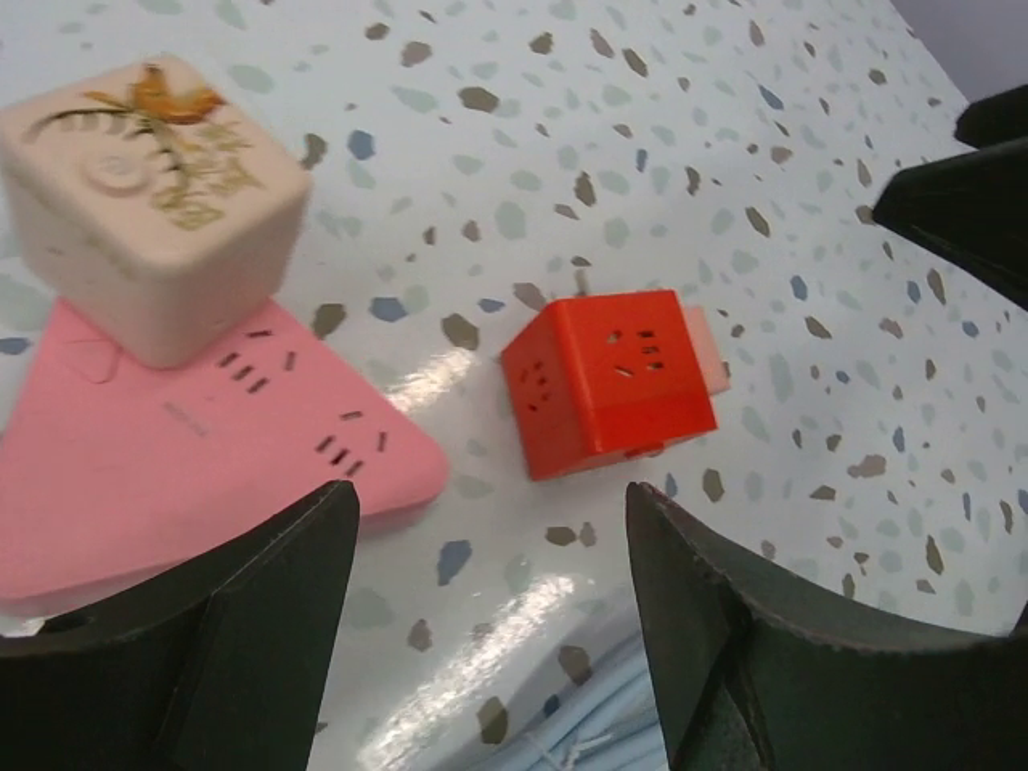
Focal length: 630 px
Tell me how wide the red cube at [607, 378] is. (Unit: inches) Just about 2.4 inches.
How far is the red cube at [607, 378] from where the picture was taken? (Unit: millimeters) Estimated at 226 millimeters.
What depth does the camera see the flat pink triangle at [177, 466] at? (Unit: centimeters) The depth is 18.3 centimeters.
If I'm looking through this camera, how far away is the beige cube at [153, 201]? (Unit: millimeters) It's roughly 152 millimeters from the lens.
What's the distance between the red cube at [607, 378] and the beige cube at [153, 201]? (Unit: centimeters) Estimated: 14.8 centimeters.
